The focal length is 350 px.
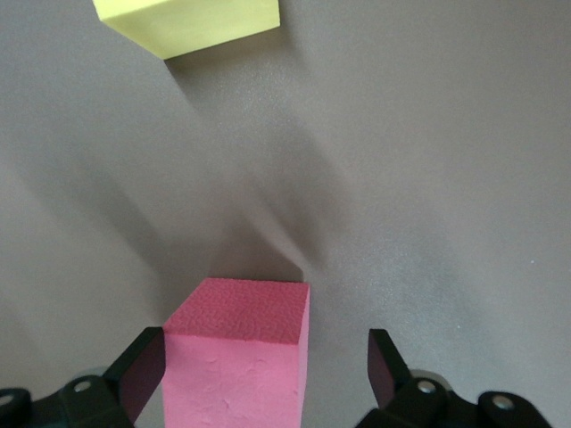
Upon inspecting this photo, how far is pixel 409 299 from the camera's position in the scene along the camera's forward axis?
0.204 metres

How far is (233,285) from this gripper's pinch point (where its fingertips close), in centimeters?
4.2

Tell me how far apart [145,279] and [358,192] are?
0.433 ft

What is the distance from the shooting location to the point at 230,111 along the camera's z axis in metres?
0.180

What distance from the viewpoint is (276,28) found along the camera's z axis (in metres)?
0.171

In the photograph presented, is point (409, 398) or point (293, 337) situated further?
point (293, 337)

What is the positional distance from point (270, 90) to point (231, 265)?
98 mm

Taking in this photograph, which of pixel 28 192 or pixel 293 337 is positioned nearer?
pixel 293 337

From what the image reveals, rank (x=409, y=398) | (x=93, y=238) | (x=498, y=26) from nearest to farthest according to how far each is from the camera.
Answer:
(x=409, y=398)
(x=498, y=26)
(x=93, y=238)

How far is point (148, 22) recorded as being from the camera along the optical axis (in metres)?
0.128

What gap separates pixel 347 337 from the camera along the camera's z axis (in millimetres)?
209

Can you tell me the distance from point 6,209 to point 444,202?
0.803 feet

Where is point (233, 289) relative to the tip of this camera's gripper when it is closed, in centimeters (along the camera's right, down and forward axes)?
(-1.9, -2.4, 2.3)

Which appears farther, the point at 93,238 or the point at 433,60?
the point at 93,238

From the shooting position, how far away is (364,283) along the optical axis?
20.1 cm

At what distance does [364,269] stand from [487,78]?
120 mm

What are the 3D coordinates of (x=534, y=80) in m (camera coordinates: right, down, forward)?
(0.127, -0.071, 0.176)

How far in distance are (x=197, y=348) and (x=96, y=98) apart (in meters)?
0.137

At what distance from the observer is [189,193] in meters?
0.190

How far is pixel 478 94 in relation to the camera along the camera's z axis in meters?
0.178

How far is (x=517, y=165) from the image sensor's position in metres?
0.186

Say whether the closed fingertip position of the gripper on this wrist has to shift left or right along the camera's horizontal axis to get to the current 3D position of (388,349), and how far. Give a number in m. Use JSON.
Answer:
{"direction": "right", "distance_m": 0.048}

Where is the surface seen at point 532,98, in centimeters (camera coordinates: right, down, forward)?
(12.7, -6.2, 17.8)

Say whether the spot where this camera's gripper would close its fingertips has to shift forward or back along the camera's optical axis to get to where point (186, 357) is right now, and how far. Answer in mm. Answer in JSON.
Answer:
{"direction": "back", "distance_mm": 19}

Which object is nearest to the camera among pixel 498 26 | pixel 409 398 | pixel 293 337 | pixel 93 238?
pixel 409 398

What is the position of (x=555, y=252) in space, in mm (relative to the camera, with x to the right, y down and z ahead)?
(154, 20, 197)

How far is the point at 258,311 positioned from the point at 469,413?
9.4 centimetres
